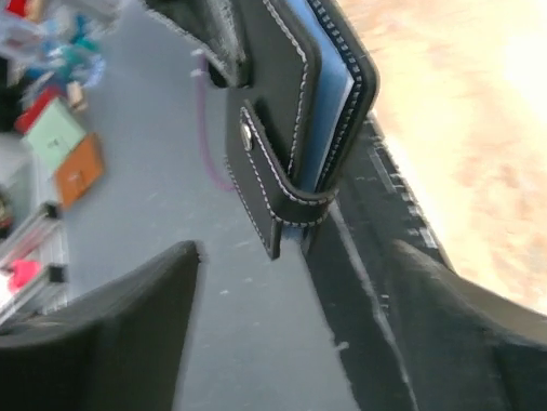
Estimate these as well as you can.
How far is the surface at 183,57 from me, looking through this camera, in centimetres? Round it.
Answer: 56 cm, roughly.
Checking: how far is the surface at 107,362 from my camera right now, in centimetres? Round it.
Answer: 8 cm from the camera.
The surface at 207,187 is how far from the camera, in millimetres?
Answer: Estimated at 482 mm.
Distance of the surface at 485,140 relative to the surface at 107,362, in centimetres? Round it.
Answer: Around 30 cm, point to point.
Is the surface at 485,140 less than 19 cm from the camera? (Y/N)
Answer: N.
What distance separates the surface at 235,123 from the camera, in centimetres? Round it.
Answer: Depth: 16 cm.
